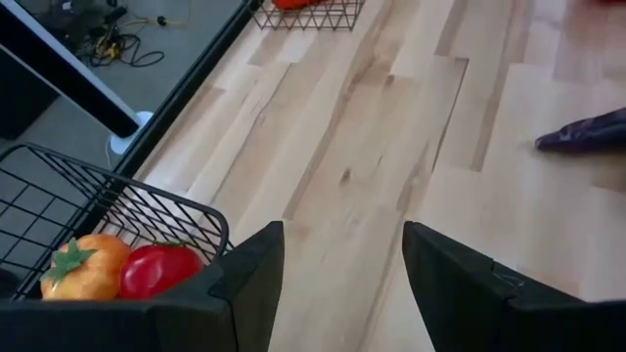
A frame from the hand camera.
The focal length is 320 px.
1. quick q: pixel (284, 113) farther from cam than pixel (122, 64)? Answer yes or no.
No
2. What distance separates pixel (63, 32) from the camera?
242 cm
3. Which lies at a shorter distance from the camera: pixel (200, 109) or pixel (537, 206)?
Pixel (537, 206)
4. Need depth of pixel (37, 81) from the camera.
209 cm
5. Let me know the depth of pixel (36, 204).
168 cm
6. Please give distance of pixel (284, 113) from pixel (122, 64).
234 cm
